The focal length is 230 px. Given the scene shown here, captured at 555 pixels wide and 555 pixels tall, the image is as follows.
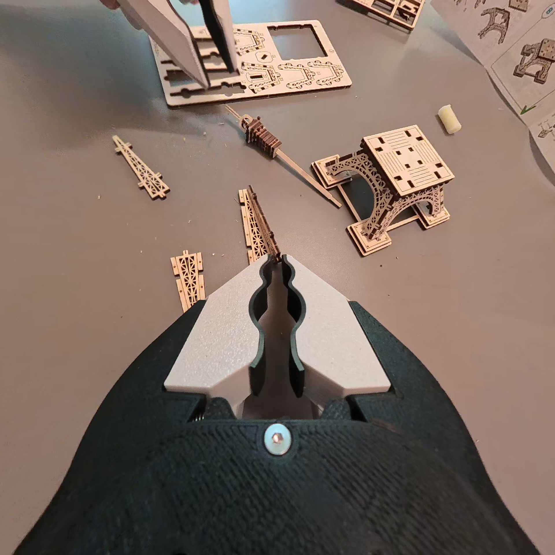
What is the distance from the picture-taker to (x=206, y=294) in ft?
0.482

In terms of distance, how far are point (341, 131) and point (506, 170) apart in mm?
155

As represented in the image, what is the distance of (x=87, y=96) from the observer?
175 mm

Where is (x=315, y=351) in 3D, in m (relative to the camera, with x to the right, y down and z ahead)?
(0.012, 0.023, 0.074)

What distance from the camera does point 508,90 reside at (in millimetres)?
236

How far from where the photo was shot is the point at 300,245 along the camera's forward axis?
0.541 feet

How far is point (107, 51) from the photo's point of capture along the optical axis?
19.0cm

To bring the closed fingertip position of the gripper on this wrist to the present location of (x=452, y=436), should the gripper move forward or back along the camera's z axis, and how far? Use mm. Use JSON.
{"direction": "back", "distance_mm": 99}

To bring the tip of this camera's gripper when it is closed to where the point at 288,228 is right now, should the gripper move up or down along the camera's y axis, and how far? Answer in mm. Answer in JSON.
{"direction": "up", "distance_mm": 21}

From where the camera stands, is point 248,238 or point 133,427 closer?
point 133,427

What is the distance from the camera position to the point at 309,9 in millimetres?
243

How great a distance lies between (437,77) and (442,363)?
10.99 inches

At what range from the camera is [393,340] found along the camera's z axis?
78mm

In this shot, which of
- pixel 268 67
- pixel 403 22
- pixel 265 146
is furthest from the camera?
pixel 403 22

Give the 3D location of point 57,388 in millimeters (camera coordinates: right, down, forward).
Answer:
(-116, 59, 123)

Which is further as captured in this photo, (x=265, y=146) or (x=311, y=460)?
(x=265, y=146)

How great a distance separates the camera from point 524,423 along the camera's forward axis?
0.485ft

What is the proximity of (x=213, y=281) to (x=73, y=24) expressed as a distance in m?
0.249

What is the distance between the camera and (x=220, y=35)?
0.144 metres

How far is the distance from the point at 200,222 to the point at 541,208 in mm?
287

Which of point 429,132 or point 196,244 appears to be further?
point 429,132

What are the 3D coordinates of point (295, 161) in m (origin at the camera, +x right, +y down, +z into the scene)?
(0.015, -0.092, 0.185)

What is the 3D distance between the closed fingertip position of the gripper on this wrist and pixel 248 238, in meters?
0.024

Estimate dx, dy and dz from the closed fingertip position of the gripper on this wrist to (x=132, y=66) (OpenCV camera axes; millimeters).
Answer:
(-119, -159, 38)

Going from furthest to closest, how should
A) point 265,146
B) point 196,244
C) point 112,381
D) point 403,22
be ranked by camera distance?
point 403,22, point 265,146, point 196,244, point 112,381

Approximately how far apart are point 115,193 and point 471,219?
271 millimetres

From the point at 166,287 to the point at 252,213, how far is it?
2.99 inches
